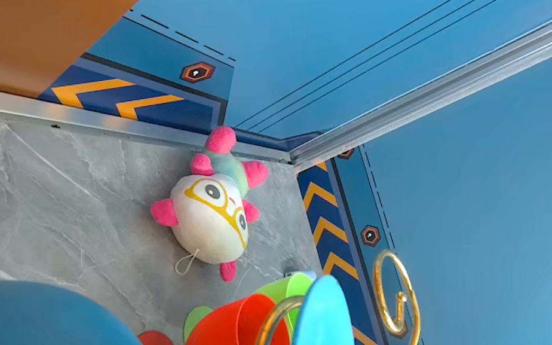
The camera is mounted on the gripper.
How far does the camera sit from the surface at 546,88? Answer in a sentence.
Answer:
The estimated depth of the surface at 546,88 from the camera is 73.0 cm.
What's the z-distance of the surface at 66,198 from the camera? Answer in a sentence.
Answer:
The z-distance from the camera to the surface at 66,198 is 44.8 cm.
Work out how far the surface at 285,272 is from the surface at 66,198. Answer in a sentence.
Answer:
A straight line from the surface at 285,272 to the surface at 66,198 would be 41.3 cm long.
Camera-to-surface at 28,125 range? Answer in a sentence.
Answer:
The distance from the camera to the surface at 28,125 is 44.7 cm.
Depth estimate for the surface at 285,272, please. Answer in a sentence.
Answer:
The surface at 285,272 lies at roughly 74.5 cm from the camera.
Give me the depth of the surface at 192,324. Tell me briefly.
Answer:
The surface at 192,324 is at a depth of 51.8 cm.
